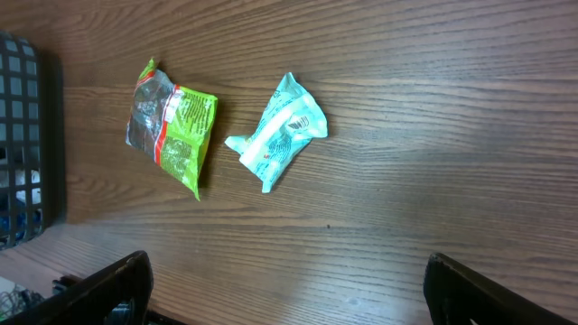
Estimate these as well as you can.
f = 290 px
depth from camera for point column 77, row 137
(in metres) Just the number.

0.531

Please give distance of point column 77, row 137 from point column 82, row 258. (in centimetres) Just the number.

22.8

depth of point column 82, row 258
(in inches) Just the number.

21.6

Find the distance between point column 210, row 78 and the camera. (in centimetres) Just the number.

40.5

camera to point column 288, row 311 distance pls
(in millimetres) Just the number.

380

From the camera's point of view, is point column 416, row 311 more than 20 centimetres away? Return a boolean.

True

